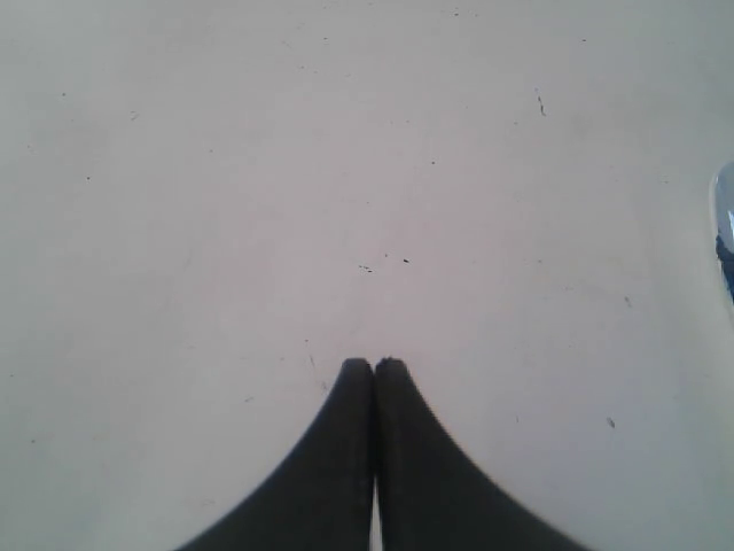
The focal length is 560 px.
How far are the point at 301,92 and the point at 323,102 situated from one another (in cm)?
2.5

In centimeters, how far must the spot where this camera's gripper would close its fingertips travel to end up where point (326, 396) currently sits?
13.7

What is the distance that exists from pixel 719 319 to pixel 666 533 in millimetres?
119

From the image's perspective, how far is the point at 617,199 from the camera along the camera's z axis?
0.351 m

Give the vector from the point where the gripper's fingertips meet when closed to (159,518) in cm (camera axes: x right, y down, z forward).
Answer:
(-7.9, 7.0, 9.6)

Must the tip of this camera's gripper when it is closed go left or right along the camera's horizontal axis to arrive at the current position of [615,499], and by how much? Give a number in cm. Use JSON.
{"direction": "right", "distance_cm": 9.4}

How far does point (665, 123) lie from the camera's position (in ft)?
1.353

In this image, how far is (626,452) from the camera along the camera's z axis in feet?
0.761

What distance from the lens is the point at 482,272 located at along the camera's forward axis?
0.306 metres

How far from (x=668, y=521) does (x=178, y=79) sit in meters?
0.443

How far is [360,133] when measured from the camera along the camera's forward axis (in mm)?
408

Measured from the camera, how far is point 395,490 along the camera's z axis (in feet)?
0.237

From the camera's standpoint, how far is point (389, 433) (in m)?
0.087

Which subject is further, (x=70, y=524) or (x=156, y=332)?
(x=156, y=332)

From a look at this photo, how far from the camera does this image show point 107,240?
32.9 cm

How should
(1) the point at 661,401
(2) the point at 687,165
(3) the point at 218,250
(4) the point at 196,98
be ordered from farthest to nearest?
(4) the point at 196,98 > (2) the point at 687,165 > (3) the point at 218,250 > (1) the point at 661,401

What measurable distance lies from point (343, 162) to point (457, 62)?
0.168 meters

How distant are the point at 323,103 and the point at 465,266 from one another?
197 millimetres

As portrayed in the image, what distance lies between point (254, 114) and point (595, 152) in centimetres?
24.7

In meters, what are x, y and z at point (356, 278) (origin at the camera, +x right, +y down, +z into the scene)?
(-0.005, 0.015, 0.303)

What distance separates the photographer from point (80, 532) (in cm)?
21.3

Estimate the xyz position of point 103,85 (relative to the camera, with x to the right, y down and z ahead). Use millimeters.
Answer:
(-213, -134, 465)

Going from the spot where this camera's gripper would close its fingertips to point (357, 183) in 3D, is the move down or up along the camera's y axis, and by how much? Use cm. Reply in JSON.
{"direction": "up", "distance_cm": 7.5}

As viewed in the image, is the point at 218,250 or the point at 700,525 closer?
the point at 700,525

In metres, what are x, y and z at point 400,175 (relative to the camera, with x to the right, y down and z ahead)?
(0.023, -0.049, 0.371)

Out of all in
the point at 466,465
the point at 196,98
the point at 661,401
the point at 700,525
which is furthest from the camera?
the point at 196,98

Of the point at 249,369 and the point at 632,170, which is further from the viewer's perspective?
the point at 632,170
